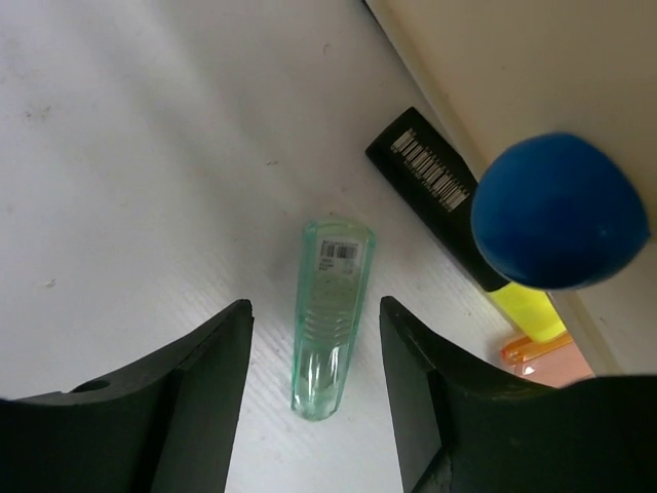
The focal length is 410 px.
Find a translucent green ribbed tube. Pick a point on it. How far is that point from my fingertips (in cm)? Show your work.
Where the fingertips would meet: pixel (316, 302), depth ≈ 14.9 cm
Translucent green ribbed tube: pixel (334, 267), depth ≈ 14.9 cm
Forward = object depth − fingertip depth = 14.9 − 14.9 = 0.0 cm
Right of the fingertips ≈ 0.6 cm
Down from the fingertips ≈ -1.3 cm
Distance = √(forward² + right² + down²) = √(0.0² + 0.6² + (-1.3)²) = 1.4 cm
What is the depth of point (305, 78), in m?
0.144
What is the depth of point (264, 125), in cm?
14.7
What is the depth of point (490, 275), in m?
0.152
